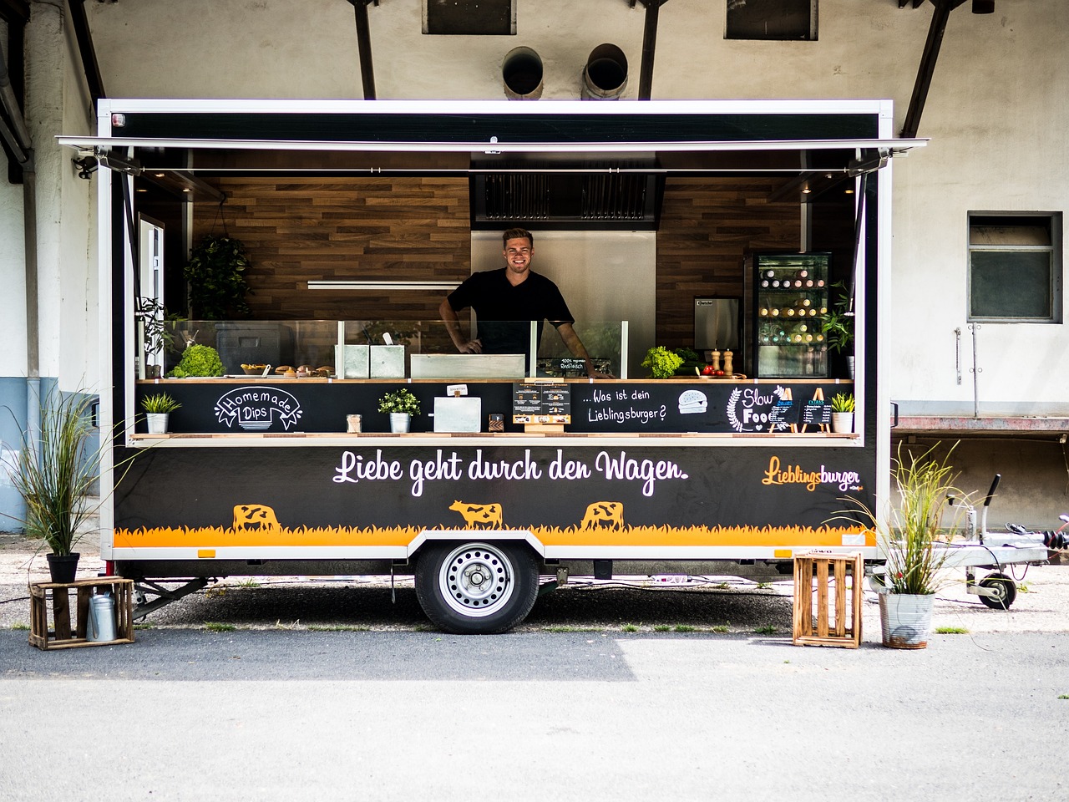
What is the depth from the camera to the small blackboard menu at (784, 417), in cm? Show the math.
Edges: (783, 399), (783, 432)
True size parallel to the image plane ~ 20.9 cm
Size in pixels = 432 - 399 = 33 px
Focal length ~ 1040 px
Depth = focal length * true size / size in pixels = 1040 * 20.9 / 33 = 658.7 cm
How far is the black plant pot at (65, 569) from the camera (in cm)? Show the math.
Edges: (45, 556), (80, 556)
True size parallel to the image plane ~ 20.8 cm
Size in pixels = 80 - 45 = 35 px
Depth = focal length * true size / size in pixels = 1040 * 20.8 / 35 = 618.1 cm
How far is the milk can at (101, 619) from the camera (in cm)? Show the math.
Edges: (101, 593), (101, 641)
True size parallel to the image plane ~ 29.0 cm
Size in pixels = 641 - 593 = 48 px
Depth = focal length * true size / size in pixels = 1040 * 29.0 / 48 = 628.3 cm
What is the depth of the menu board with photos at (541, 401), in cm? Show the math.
Edges: (512, 403), (570, 403)
True size parallel to the image plane ~ 36.6 cm
Size in pixels = 570 - 512 = 58 px
Depth = focal length * true size / size in pixels = 1040 * 36.6 / 58 = 656.3 cm
